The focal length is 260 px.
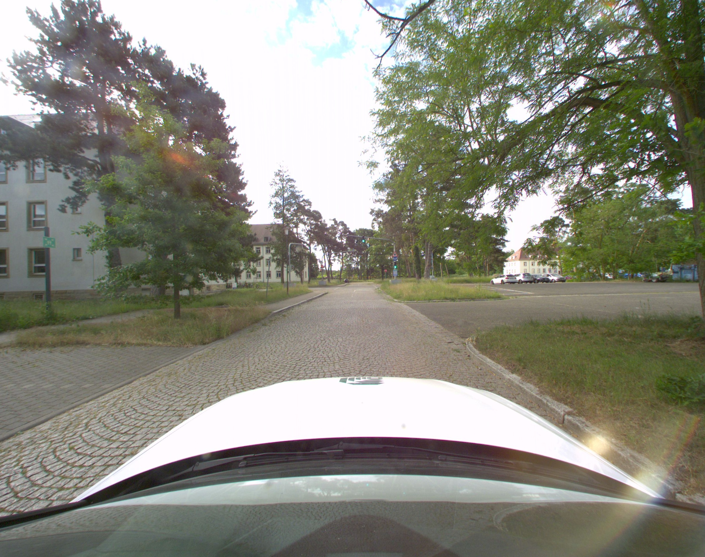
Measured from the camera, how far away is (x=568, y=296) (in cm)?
1635

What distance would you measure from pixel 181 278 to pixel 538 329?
1016 centimetres

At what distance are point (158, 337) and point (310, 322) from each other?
4260 millimetres

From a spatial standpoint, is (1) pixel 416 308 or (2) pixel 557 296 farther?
(2) pixel 557 296

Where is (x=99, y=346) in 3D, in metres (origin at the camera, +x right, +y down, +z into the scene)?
(-6.50, 1.73, 6.66)

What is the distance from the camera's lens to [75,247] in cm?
1964

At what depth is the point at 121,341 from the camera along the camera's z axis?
6828 millimetres

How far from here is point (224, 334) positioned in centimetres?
764

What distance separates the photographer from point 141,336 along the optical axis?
732cm

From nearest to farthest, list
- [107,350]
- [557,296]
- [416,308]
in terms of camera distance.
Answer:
1. [107,350]
2. [416,308]
3. [557,296]

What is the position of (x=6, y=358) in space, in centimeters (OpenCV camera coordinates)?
(-755, 172, 568)

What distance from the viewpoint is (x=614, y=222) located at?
99.3ft

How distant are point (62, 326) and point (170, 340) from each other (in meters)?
5.87

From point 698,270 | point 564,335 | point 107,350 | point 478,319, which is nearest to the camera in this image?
point 698,270

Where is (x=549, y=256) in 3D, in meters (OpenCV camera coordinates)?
(4.94, -0.51, 6.79)

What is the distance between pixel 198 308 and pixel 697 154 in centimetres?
1400

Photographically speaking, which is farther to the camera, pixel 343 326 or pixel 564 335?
pixel 343 326

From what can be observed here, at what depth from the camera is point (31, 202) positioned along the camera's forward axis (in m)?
19.6

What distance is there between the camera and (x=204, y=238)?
1048 centimetres

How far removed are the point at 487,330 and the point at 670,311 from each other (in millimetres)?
4359

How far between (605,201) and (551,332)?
318 cm

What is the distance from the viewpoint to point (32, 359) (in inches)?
218
